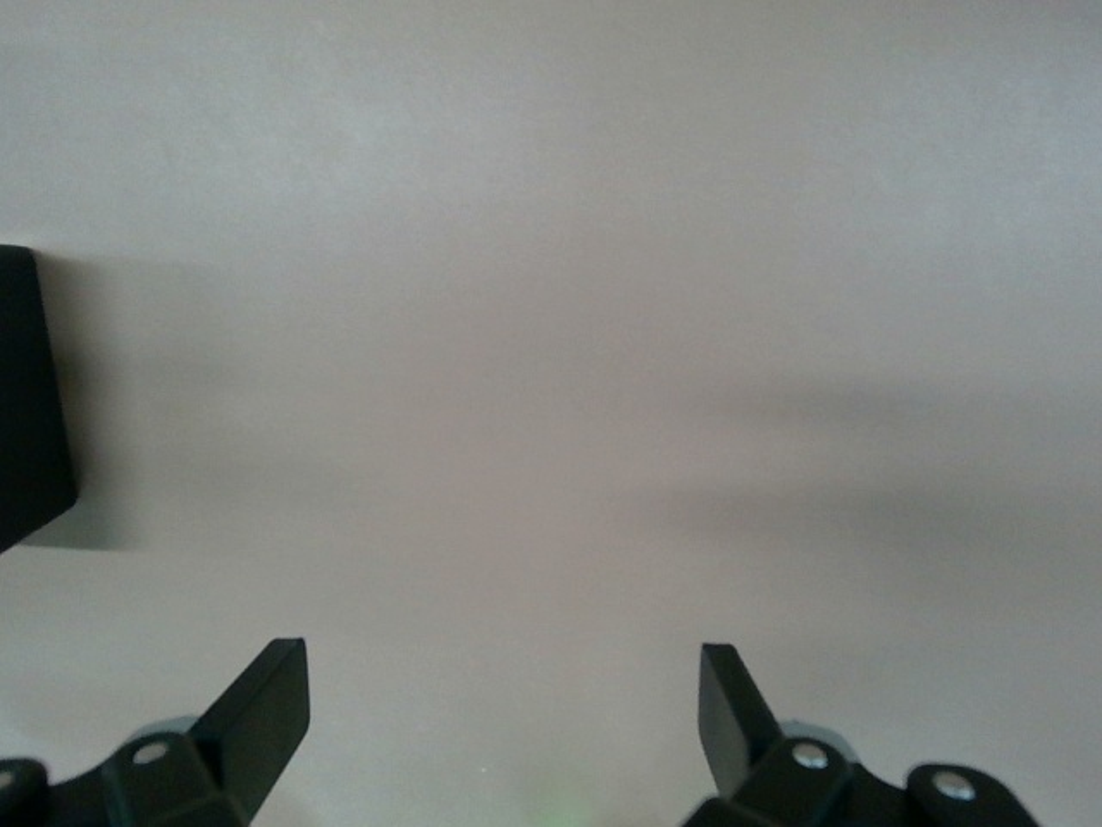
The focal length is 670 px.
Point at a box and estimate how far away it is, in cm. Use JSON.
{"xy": [26, 397], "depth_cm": 51.4}
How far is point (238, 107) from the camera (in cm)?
48.2
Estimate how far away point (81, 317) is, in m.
0.532
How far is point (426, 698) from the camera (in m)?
0.602
